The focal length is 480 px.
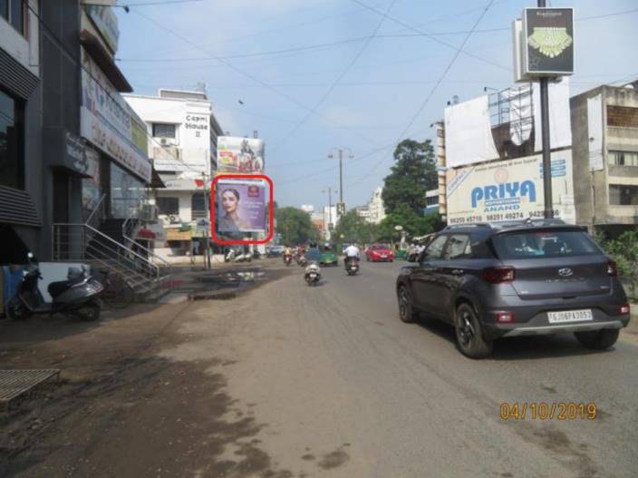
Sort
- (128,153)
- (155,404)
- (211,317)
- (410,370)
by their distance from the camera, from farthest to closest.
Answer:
(128,153)
(211,317)
(410,370)
(155,404)

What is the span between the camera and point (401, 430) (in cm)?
393

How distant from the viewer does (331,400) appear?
15.6ft

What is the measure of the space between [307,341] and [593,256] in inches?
166

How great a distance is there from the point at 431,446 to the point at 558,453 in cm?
89

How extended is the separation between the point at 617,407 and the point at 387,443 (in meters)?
2.22

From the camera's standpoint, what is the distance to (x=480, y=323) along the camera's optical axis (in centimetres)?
583

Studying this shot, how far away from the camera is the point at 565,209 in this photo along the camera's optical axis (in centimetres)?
3366

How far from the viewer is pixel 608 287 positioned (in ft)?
19.1

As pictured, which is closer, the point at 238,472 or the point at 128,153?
the point at 238,472

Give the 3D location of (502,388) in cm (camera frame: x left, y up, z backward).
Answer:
(-186, -152, -489)

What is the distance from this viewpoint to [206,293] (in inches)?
578

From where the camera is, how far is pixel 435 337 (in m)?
7.60

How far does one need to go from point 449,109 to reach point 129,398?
42076 millimetres

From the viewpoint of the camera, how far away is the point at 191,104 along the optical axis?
48.9 meters

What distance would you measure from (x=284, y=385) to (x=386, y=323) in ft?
13.7

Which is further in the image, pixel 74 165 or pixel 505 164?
pixel 505 164

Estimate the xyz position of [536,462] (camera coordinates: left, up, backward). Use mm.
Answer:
(-1502, -1536, -3322)

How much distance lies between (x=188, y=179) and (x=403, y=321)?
39.8m

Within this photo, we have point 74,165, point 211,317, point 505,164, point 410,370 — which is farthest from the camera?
point 505,164

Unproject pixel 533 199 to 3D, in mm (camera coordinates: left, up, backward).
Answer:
(-16142, 3003, -36312)

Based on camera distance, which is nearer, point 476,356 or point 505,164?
point 476,356

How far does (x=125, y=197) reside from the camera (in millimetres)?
20953
